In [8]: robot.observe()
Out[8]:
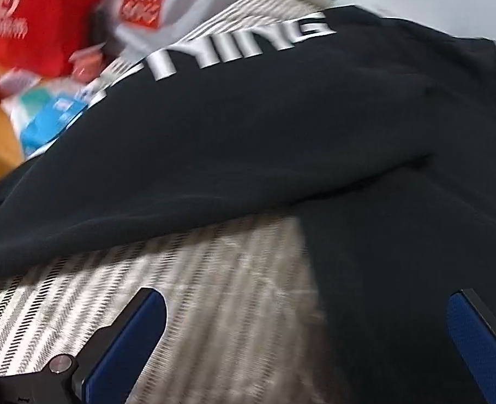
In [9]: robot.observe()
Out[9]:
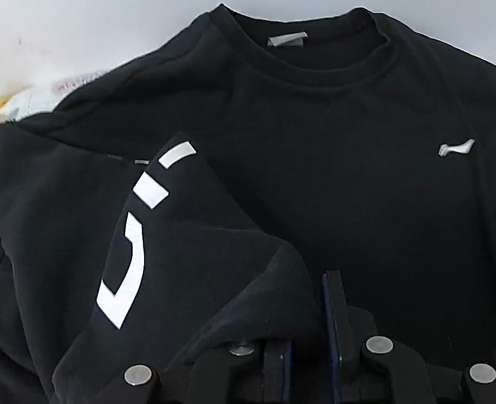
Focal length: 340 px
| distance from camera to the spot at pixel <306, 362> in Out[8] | 137 mm |
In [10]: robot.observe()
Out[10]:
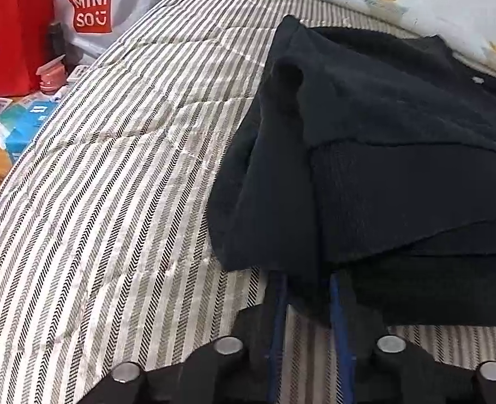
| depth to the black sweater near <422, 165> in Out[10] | 175 mm |
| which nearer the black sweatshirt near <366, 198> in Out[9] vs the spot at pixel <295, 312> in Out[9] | the spot at pixel <295, 312> in Out[9] |
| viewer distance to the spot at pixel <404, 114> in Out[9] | 276 mm |
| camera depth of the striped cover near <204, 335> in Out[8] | 134 mm |
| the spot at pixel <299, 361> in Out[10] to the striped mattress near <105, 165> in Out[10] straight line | 160 mm |
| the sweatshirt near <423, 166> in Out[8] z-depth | 231 mm |
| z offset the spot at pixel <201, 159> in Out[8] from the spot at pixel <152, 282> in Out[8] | 49 mm |
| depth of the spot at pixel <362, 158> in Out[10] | 170 mm |
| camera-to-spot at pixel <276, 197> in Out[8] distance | 184 mm |
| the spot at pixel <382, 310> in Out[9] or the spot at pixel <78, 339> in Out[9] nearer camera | the spot at pixel <78, 339> in Out[9] |
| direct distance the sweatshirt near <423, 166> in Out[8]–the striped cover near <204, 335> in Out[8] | 199 mm |
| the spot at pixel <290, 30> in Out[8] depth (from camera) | 334 mm |
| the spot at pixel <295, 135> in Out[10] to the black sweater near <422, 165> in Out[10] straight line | 77 mm |
